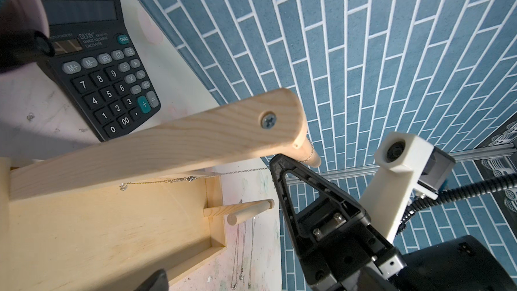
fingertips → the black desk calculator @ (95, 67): 280 millimetres
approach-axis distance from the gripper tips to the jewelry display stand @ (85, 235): 90 millimetres
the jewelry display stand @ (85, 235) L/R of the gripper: Left
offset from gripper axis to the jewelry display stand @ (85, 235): Left 191 millimetres; down 73 millimetres
